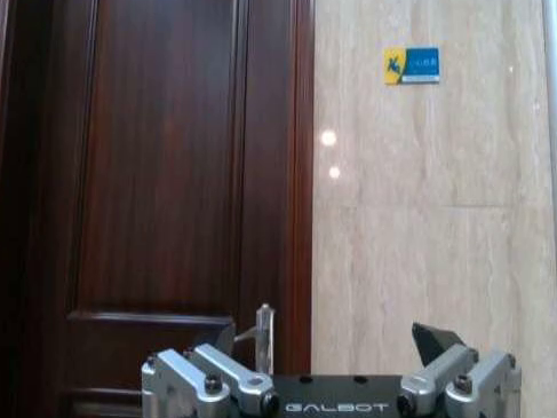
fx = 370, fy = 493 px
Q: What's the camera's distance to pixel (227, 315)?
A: Around 91.3 cm.
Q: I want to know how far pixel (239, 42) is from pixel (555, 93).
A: Looks like 74.0 cm.
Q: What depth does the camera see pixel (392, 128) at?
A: It's roughly 80.3 cm from the lens.
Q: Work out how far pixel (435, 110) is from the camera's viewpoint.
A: 79.2 cm from the camera.
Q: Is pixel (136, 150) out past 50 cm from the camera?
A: yep
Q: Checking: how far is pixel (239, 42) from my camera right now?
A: I'd estimate 98.7 cm.
